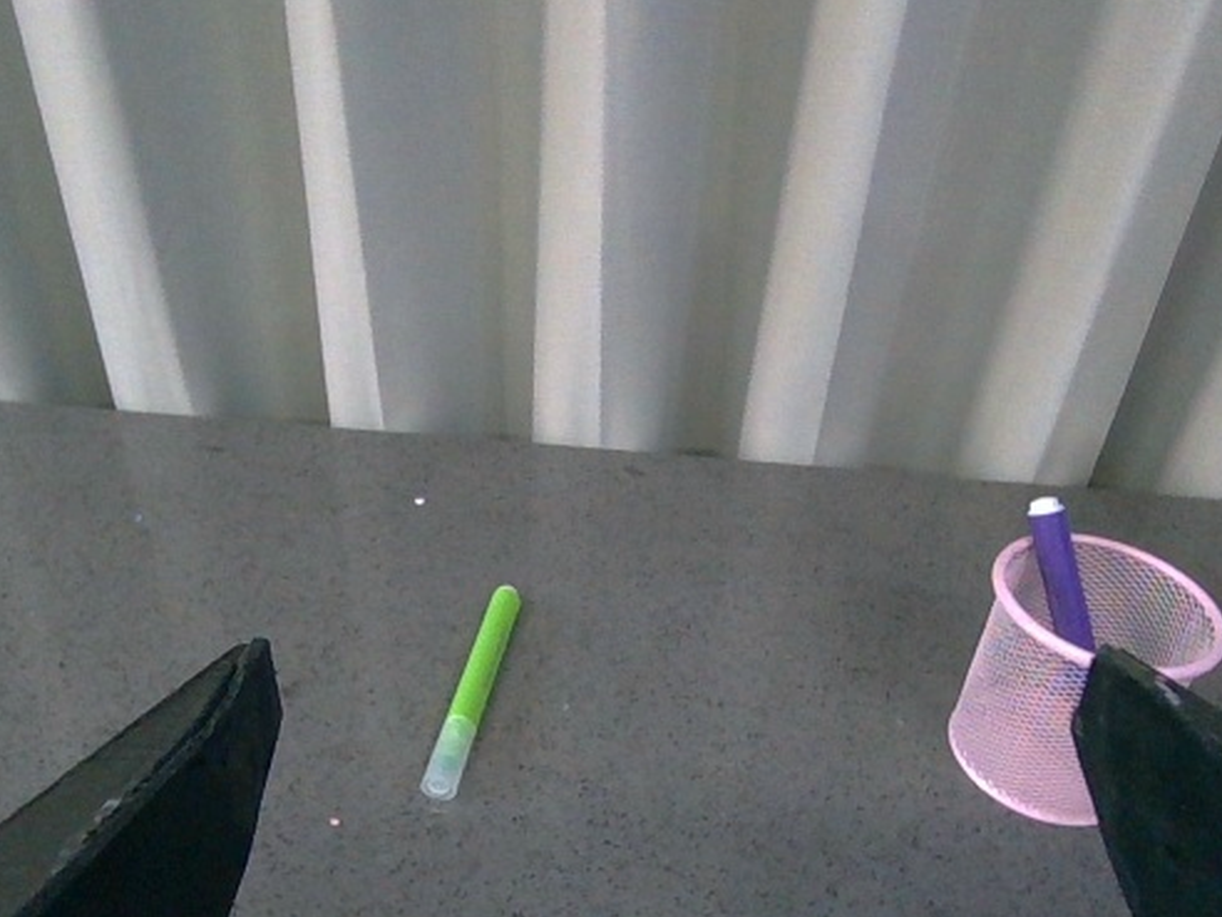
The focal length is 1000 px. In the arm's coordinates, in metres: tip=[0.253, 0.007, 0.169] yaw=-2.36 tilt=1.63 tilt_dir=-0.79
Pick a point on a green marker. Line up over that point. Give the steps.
Green marker: at (448, 759)
Going straight down, the gripper lands: below the picture
Error right in the picture ≈ -0.058 m
Error up in the picture ≈ 0.252 m
Picture right, in the arm's axes = (cos(yaw), sin(yaw)) = (cos(-2.36), sin(-2.36)) = (-0.710, -0.704)
Picture up, in the arm's axes = (-sin(yaw), cos(yaw)) = (0.704, -0.710)
Move = error right · picture right + error up · picture up = -0.058 · (-0.710, -0.704) + 0.252 · (0.704, -0.710) = (0.219, -0.138) m
Target = tip + move = (0.253, 0.007) + (0.219, -0.138) = (0.472, -0.131) m
Distance to move = √(0.219² + (-0.138)²) = 0.259 m
Lined up before the move (within 0.02 m)? 0.259 ≥ 0.02, so no
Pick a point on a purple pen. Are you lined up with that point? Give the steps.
Purple pen: at (1051, 525)
Going straight down, the gripper lands: below the picture
Error right in the picture ≈ 0.200 m
Error up in the picture ≈ 0.290 m
Picture right, in the arm's axes = (cos(yaw), sin(yaw)) = (cos(-2.36), sin(-2.36)) = (-0.710, -0.704)
Picture up, in the arm's axes = (-sin(yaw), cos(yaw)) = (0.704, -0.710)
Move = error right · picture right + error up · picture up = 0.200 · (-0.710, -0.704) + 0.290 · (0.704, -0.710) = (0.062, -0.347) m
Target = tip + move = (0.253, 0.007) + (0.062, -0.347) = (0.315, -0.340) m
Distance to move = √(0.062² + (-0.347)²) = 0.352 m
Lined up (within 0.02 m)? 0.352 ≥ 0.02, so no
